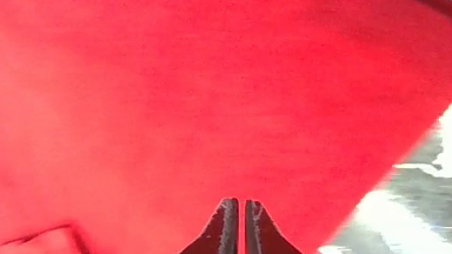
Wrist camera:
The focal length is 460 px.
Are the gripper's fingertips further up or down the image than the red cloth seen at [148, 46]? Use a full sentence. The gripper's fingertips are further down in the image.
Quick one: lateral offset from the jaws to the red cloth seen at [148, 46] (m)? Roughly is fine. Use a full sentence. Compared with the fingertips, the red cloth seen at [148, 46] sits off to the side by 0.05 meters left.
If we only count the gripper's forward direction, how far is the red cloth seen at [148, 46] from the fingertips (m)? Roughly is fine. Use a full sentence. Along the gripper's pointing direction, the red cloth seen at [148, 46] lies ahead of the fingertips by 0.13 meters.
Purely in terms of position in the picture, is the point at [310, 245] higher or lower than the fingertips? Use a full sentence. The point at [310, 245] is lower in the picture.
